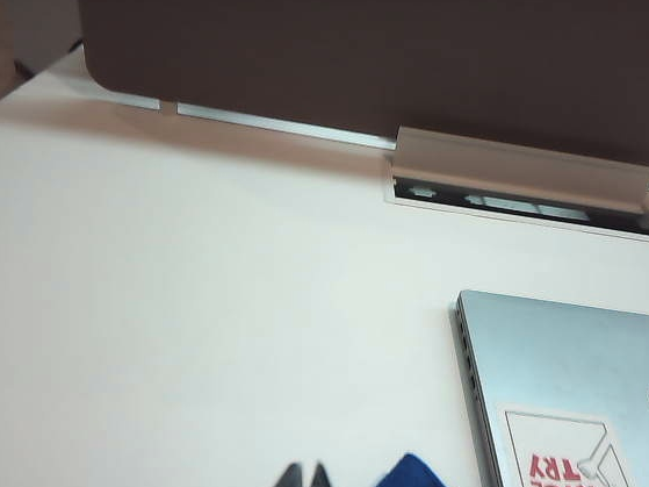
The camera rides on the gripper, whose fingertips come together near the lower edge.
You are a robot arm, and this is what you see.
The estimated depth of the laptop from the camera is 41.3 cm.
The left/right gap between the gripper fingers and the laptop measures 19.3 cm right.
